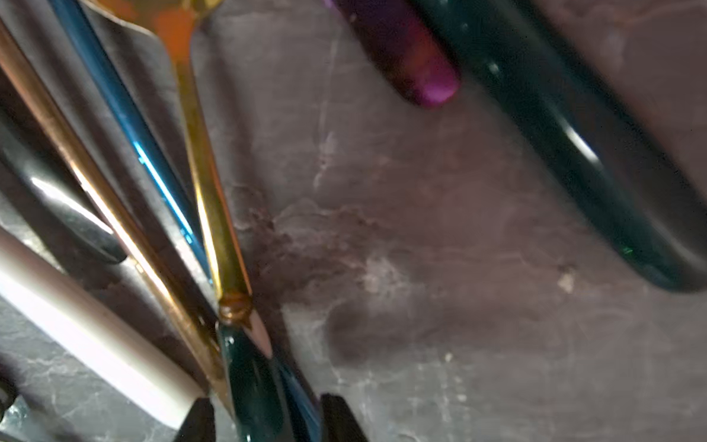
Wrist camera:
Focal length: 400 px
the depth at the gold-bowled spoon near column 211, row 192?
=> 7.4 centimetres
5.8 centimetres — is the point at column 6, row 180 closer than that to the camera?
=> No
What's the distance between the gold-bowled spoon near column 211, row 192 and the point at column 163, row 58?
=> 2.7 centimetres
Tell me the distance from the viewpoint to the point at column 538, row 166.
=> 9.4 centimetres
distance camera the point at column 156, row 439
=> 11.6 centimetres
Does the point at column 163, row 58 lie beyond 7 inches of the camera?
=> No
